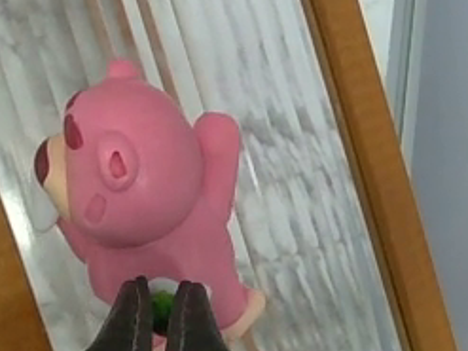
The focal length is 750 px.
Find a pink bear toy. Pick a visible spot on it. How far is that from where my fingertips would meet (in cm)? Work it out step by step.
Where the fingertips would meet: pixel (167, 300), depth ≈ 14.9 cm
Pink bear toy: pixel (141, 179), depth ≈ 14.5 cm
Ahead = object depth - fingertip depth = 14.5 - 14.9 = -0.4 cm
Right of the fingertips ≈ -0.5 cm
Down from the fingertips ≈ -2.4 cm
Distance = √(ahead² + right² + down²) = √((-0.4)² + (-0.5)² + (-2.4)²) = 2.5 cm
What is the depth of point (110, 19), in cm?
35.2
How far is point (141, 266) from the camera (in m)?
0.154
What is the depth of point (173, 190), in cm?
14.8
